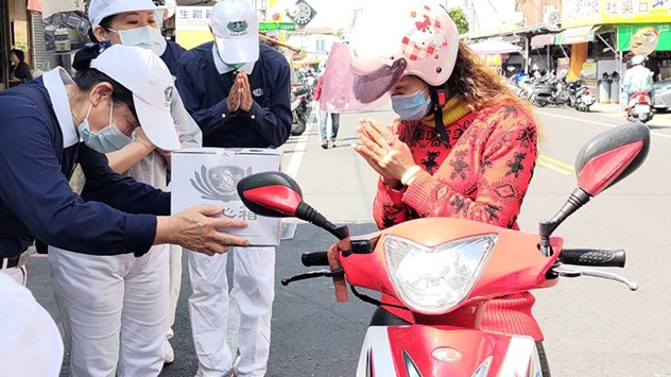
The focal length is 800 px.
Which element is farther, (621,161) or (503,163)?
(503,163)

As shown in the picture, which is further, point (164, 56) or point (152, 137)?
point (164, 56)

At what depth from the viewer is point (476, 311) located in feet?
6.71

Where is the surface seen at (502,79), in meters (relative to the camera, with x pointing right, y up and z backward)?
(0.60, 0.39, -2.90)

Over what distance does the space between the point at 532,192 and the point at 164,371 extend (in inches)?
266

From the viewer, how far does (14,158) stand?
2304 millimetres

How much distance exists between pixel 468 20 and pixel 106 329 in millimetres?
68262

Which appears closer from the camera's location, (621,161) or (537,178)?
(621,161)

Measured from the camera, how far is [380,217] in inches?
114

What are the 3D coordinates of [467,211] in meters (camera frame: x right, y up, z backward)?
(0.38, -0.07, -2.33)

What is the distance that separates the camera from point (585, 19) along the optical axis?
31.8m

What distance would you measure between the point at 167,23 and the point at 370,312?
23.4 ft

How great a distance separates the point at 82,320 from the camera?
9.88ft

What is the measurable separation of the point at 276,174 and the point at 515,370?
764mm

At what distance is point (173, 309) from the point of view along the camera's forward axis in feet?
14.9

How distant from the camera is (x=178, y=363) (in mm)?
4720

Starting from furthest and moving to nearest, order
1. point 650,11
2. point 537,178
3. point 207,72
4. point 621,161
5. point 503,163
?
point 650,11
point 537,178
point 207,72
point 503,163
point 621,161

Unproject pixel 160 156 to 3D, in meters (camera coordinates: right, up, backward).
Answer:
(-0.84, 0.15, -3.83)

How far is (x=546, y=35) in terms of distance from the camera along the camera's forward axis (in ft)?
131

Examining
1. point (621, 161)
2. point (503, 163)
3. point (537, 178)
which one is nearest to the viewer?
point (621, 161)

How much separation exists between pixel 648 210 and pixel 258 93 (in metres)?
6.22

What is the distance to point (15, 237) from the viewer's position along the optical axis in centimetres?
259

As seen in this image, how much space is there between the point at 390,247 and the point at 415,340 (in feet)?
0.75
